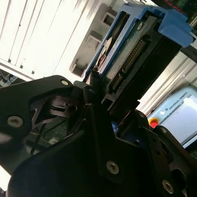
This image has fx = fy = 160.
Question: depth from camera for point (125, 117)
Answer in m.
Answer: 0.127

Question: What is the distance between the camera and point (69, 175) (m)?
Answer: 0.061

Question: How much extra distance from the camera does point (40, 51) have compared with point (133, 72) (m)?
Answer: 0.397

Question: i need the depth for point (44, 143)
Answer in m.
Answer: 1.835

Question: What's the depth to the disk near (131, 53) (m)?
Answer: 0.108

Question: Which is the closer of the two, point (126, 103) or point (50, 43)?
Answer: point (126, 103)

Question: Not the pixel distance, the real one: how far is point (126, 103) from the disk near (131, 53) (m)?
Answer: 0.035

